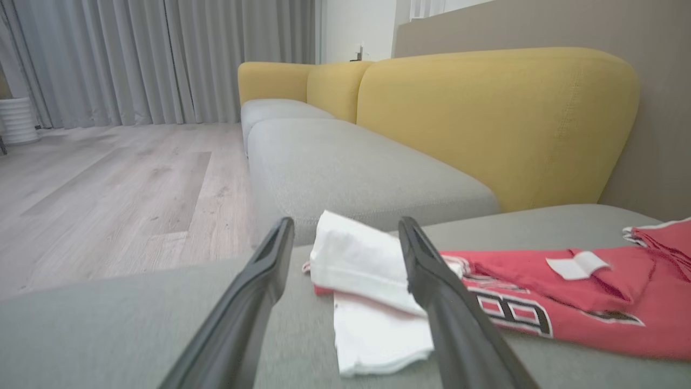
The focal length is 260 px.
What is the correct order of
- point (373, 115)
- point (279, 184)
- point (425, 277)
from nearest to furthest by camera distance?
point (425, 277)
point (279, 184)
point (373, 115)

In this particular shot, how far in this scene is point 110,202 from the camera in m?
1.194

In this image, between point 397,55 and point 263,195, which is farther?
point 397,55

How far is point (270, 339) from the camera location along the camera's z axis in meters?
0.210

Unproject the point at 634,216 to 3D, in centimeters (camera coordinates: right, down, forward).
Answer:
(57.8, 2.0, 50.2)

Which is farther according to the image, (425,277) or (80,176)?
(80,176)

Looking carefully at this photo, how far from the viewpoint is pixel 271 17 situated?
9.566 feet

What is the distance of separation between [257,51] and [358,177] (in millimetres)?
3137

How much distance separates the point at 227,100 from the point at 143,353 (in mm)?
3443

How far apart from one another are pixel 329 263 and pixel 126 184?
1.653 m

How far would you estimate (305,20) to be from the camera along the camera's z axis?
3053 mm

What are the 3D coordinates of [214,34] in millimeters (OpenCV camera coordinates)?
(-1424, -1859, 2780)

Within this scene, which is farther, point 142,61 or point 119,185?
point 142,61

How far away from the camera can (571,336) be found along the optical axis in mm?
203

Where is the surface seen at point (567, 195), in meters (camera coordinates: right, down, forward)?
(0.559, -0.029, 0.652)

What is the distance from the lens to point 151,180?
146.8cm

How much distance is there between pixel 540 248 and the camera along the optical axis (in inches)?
13.58

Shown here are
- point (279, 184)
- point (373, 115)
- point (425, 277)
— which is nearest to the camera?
point (425, 277)

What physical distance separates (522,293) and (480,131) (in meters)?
0.646

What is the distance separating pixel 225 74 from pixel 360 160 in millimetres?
3021

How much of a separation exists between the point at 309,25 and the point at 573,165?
11.048ft

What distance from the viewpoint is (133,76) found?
104.26 inches

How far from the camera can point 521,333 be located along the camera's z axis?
21.8 centimetres
